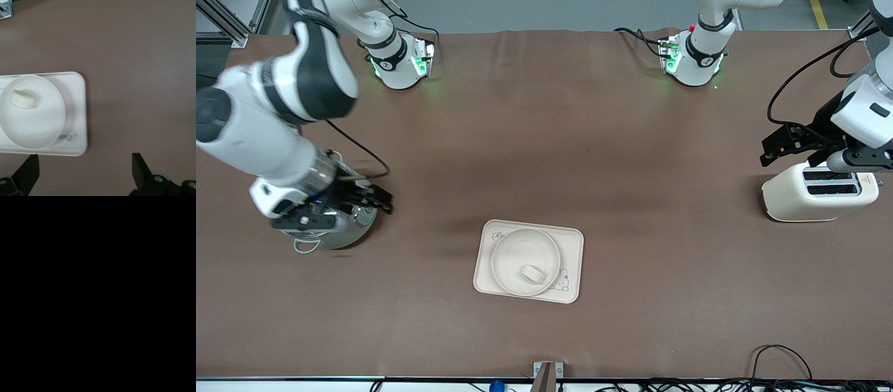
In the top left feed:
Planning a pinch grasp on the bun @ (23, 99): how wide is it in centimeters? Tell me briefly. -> About 4.1cm across.
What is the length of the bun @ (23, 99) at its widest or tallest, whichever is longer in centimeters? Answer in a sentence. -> I'd guess 6.1cm.
